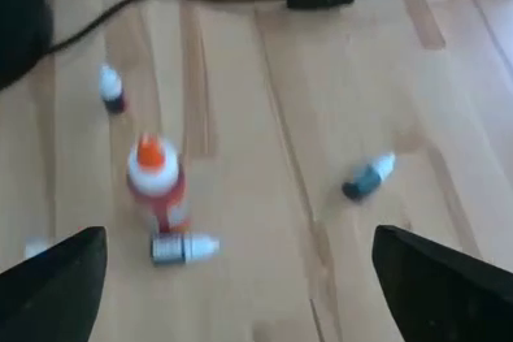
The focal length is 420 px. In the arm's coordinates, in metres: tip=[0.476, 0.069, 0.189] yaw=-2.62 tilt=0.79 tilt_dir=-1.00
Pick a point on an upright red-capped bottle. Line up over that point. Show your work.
Upright red-capped bottle: at (153, 182)
Spot straight below the gripper: (241, 325)
Error right in the picture ≈ -0.046 m
Error up in the picture ≈ 0.064 m
Picture right, in the arm's axes = (cos(yaw), sin(yaw)) = (cos(-2.62), sin(-2.62)) = (-0.867, -0.498)
Picture up, in the arm's axes = (-sin(yaw), cos(yaw)) = (0.498, -0.867)
Move = error right × picture right + error up × picture up = -0.046 × (-0.867, -0.498) + 0.064 × (0.498, -0.867) = (0.072, -0.033) m
Target = tip + move = (0.476, 0.069) + (0.072, -0.033) = (0.548, 0.036) m
Length of the move = √(0.072² + (-0.033)²) = 0.079 m
Lined up before moving (within 0.02 m)? 0.079 ≥ 0.02, so no
